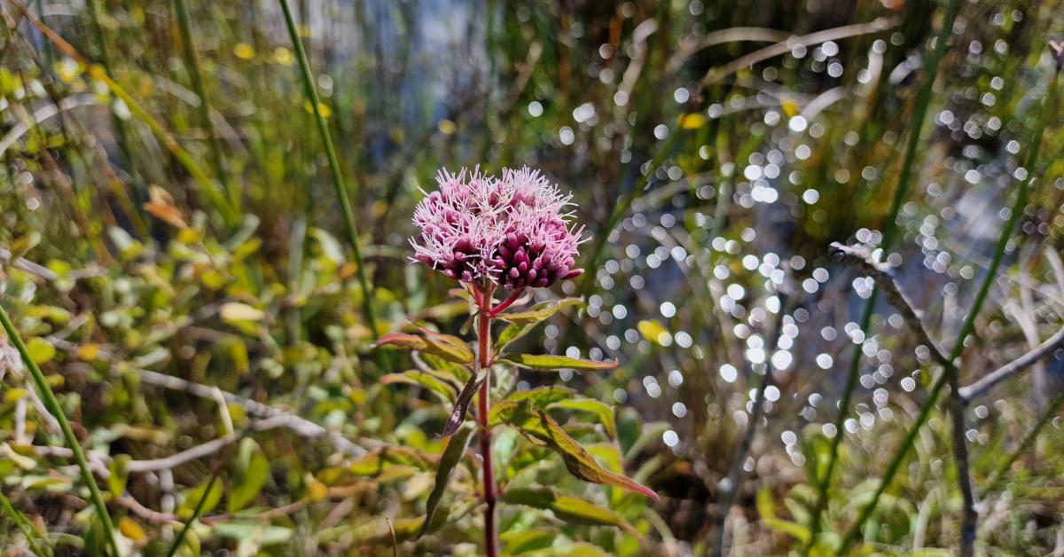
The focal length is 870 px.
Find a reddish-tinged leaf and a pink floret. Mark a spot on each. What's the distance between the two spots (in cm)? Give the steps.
Reddish-tinged leaf: at (571, 451), depth ≈ 26.7 cm
Pink floret: at (498, 229), depth ≈ 26.9 cm
Difference across the image ≈ 7.2 cm
Depth difference = 26.9 - 26.7 = 0.2 cm
Straight-line distance = sqrt(difference across the image^2 + depth difference^2) = sqrt(7.2^2 + 0.2^2) = 7.2 cm
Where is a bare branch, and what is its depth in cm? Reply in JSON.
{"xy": [890, 292], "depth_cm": 30.1}
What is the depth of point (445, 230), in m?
0.272
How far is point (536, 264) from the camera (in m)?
0.268
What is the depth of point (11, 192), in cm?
42.0
